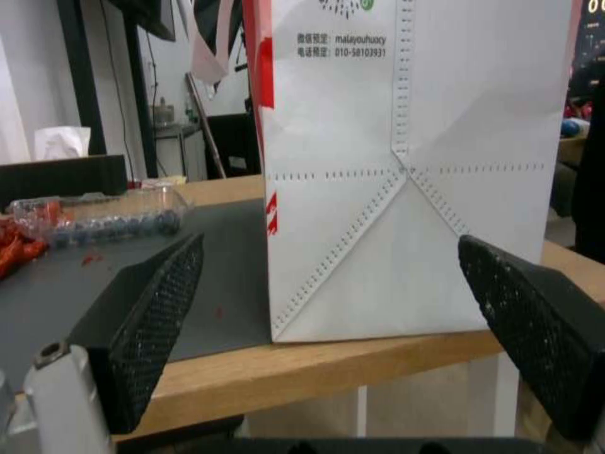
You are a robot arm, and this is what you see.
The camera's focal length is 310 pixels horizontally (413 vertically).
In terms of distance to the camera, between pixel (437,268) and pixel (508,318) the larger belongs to pixel (437,268).
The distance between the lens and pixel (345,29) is 177 mm.
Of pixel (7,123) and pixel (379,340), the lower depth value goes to pixel (379,340).
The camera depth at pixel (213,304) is 297 mm.
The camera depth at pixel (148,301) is 81 mm.
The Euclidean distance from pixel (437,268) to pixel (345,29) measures 134 mm.
